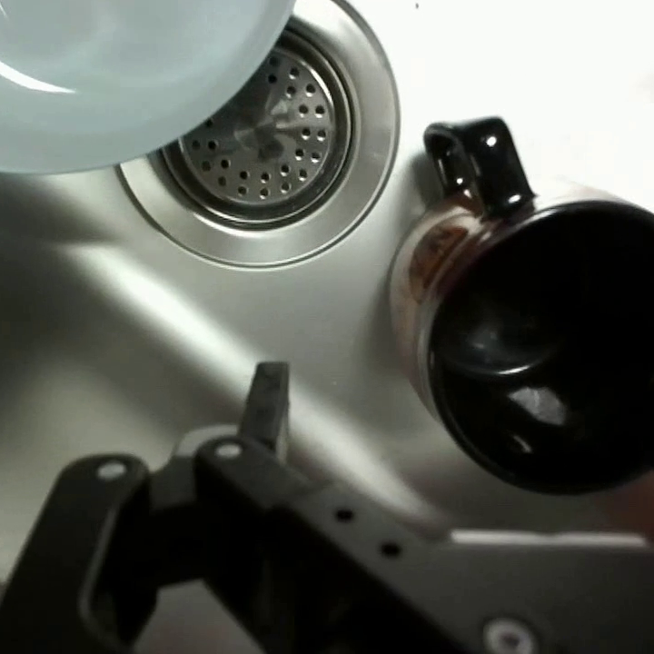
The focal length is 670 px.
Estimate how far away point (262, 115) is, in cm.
27.8
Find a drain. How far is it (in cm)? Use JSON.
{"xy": [256, 162], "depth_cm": 28.2}
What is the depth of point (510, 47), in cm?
27.1
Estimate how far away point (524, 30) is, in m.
0.27
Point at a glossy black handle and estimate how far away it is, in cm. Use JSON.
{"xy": [470, 148], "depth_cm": 20.2}
